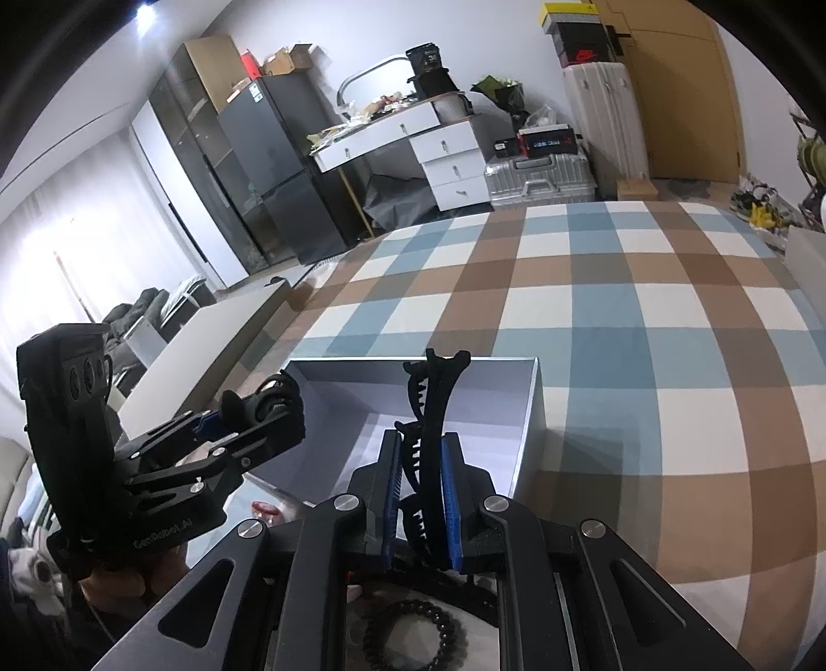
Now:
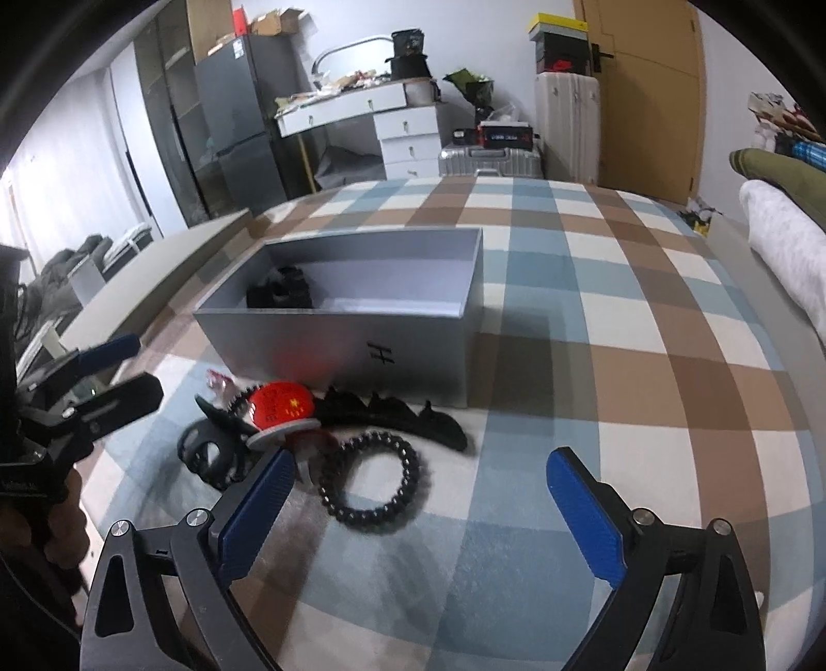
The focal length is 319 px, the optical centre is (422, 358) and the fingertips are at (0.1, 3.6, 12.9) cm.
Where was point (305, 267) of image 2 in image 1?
[343, 384]
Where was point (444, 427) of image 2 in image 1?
[483, 605]
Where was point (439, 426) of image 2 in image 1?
[479, 604]
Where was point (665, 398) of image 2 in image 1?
[739, 538]
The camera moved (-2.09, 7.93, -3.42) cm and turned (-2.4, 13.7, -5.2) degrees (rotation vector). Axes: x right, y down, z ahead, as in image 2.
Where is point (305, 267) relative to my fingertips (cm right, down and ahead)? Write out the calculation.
Same point in image 1: (343, 384)
Lens distortion: too large to triangulate
Depth by eye ~ 24.7 cm
Right of the camera ~ -9.8 cm
Down from the camera ~ -7.7 cm
Offset = (right, down, depth) - fingertips = (-9.8, -7.7, 24.7) - (0.1, 3.6, 12.9) = (-9.9, -11.3, 11.8) cm
Between the fingers? no
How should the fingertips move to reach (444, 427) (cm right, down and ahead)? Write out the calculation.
Same point in image 1: (483, 605)
Lens distortion: too large to triangulate
Depth by eye ~ 15.6 cm
Right of the camera = (x - centre x) * depth / focal length = (444 - 422) * 15.6 / 319 = 1.1 cm
Down from the camera = (y - centre y) * depth / focal length = (427 - 358) * 15.6 / 319 = 3.4 cm
Offset = (right, down, depth) - fingertips = (1.1, 3.4, 15.6) - (0.1, 3.6, 12.9) = (1.0, -0.2, 2.7) cm
Between the fingers? no
